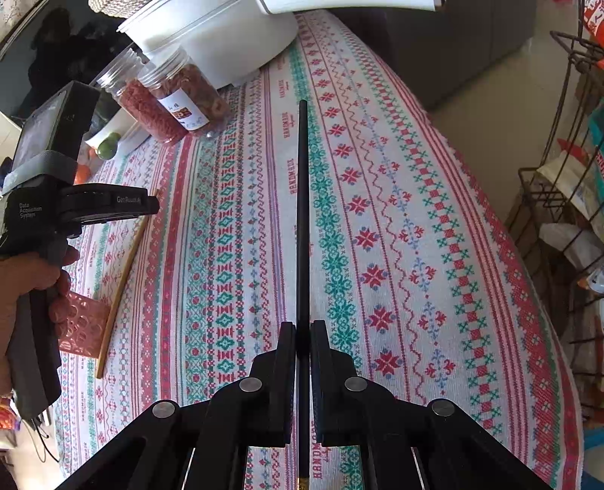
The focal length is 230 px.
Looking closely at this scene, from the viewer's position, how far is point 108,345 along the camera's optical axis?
0.803 feet

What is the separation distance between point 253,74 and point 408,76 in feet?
0.994

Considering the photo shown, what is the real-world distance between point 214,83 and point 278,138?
0.154 m

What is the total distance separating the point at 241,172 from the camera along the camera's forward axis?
260 mm

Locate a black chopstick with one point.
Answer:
[303, 211]

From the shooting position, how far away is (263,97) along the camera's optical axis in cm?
29.8

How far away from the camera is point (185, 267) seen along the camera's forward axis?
240 millimetres

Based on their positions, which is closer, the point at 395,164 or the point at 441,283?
the point at 441,283

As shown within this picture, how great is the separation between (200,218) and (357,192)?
15.1cm

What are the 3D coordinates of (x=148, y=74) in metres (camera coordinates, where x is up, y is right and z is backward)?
(0.181, -0.157, -0.207)

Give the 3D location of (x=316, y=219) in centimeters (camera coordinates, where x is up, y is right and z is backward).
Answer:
(2.5, 1.0, -21.0)

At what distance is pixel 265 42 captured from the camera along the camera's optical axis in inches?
11.11

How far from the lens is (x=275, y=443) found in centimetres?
6.4

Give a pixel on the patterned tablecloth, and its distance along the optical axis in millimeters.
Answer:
[396,211], 187 millimeters

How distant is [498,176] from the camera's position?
0.465m

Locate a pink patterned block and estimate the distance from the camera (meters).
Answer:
(85, 326), 0.228 meters

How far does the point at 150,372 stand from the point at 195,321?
73 mm

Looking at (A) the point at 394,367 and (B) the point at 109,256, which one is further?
(B) the point at 109,256

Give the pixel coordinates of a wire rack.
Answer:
(566, 189)

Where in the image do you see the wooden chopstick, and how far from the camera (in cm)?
[121, 287], 26.2 cm

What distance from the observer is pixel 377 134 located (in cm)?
21.9

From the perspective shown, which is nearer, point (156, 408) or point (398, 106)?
point (156, 408)
